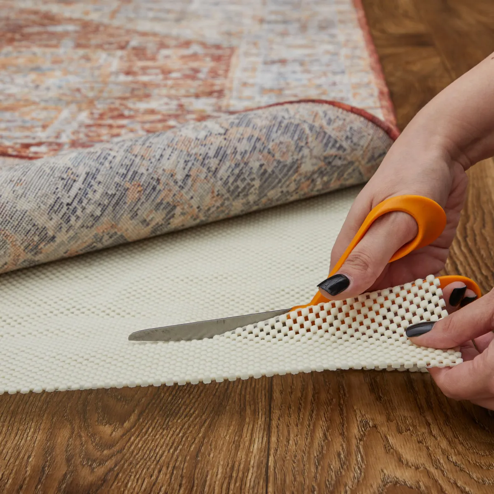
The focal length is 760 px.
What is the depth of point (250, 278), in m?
0.513
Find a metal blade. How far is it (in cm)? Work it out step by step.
Location: (202, 328)
Opposite edges: (130, 340), (288, 311)
Apparent size = √((288 - 130)² + (340 - 311)²) = 161 px
Physical size ≈ 9.7 cm
Distance = focal length · physical size / apparent size = 760 · 9.7 / 161 = 45.8 cm
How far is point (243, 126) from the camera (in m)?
0.572
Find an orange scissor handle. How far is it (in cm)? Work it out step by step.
Location: (424, 236)
Opposite edges: (292, 309), (444, 219)
Apparent size = √((444 - 292)² + (309 - 219)²) = 177 px
Physical size ≈ 10.2 cm
Distance = focal length · physical size / apparent size = 760 · 10.2 / 177 = 43.8 cm
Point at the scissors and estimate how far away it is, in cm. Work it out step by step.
Location: (425, 237)
Opposite edges: (133, 341), (444, 220)
Apparent size = √((444 - 133)² + (341 - 220)²) = 334 px
Physical size ≈ 19.5 cm
Distance = focal length · physical size / apparent size = 760 · 19.5 / 334 = 44.4 cm
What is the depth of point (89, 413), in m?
0.428
